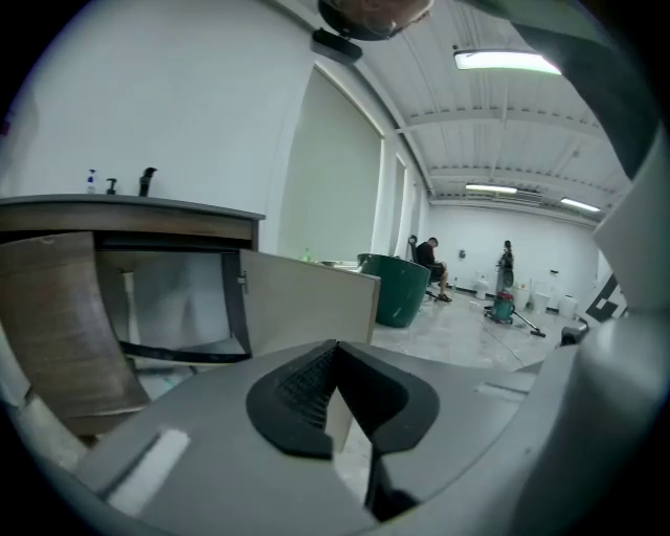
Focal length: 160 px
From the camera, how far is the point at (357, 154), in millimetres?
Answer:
About 1635 mm
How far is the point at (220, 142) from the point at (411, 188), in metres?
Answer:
About 3.329 m
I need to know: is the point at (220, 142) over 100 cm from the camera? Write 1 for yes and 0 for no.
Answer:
0
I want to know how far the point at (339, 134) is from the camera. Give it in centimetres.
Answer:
About 136.0 cm
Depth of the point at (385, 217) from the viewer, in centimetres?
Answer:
About 218.5 cm
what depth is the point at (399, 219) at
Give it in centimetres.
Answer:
About 280.4 cm
